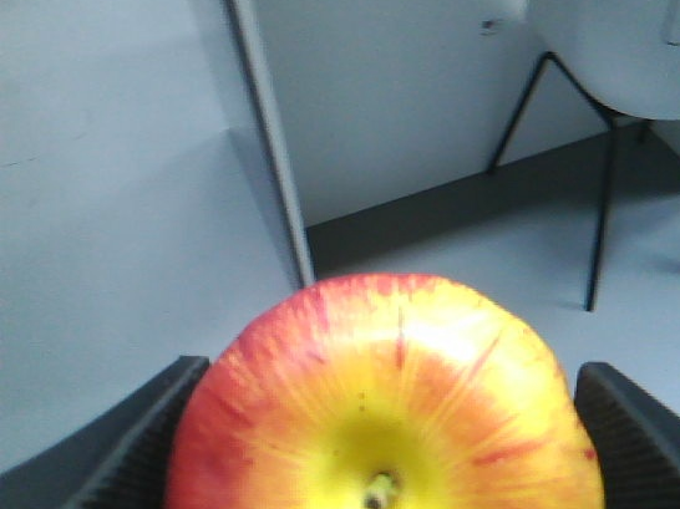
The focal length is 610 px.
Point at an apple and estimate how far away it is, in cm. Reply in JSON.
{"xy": [386, 431], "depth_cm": 9.8}
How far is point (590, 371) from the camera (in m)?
0.114
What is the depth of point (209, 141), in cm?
181.8
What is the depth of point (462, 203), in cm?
168.5
